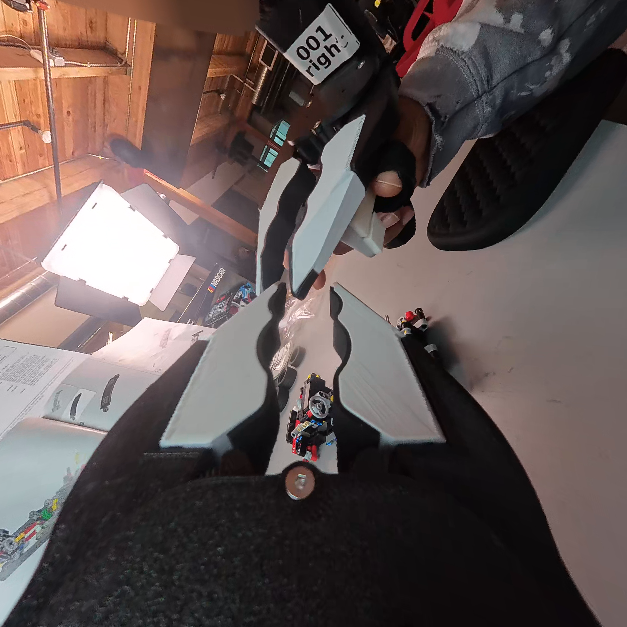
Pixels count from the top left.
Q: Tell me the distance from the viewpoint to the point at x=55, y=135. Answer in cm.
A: 250.4 cm
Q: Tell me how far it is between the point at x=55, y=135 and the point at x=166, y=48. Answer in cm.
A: 162.9 cm
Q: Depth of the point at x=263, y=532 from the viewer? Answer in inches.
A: 1.8 in
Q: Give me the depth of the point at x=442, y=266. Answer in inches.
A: 11.2 in
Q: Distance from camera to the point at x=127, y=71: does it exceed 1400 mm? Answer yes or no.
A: Yes
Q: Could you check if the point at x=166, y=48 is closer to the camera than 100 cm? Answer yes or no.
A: No
